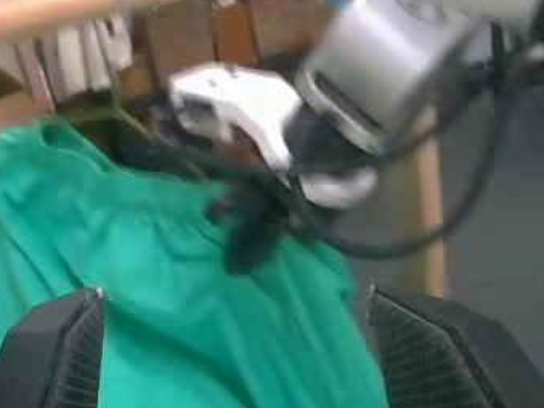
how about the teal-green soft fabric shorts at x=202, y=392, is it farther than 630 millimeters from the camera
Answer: No.
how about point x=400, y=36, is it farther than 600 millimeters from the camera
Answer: No.
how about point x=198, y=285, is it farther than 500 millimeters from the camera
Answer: No.
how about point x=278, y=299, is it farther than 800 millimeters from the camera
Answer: No.
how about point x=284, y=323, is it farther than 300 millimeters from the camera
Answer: Yes.
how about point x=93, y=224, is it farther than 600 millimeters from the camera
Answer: No.
